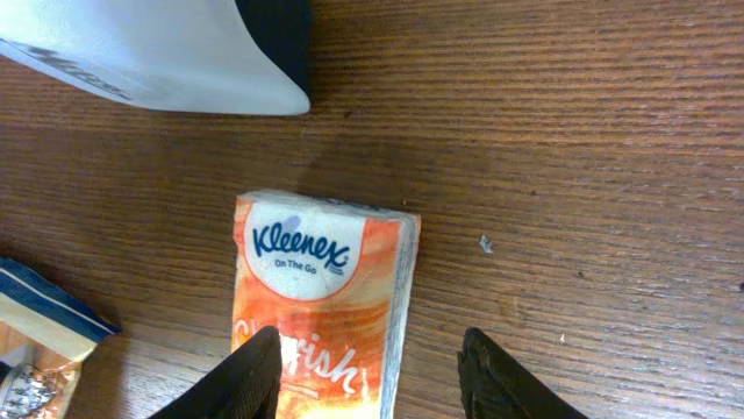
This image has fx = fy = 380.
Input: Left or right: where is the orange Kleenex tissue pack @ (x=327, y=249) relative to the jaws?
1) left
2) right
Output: 1
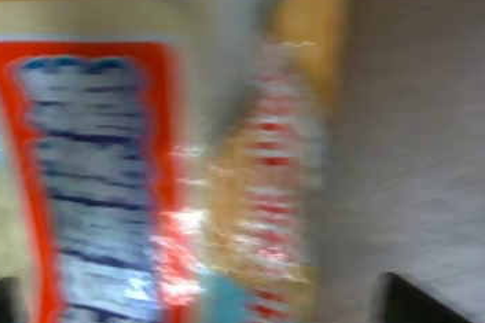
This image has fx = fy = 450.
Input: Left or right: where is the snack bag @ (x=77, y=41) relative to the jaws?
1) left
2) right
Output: 1
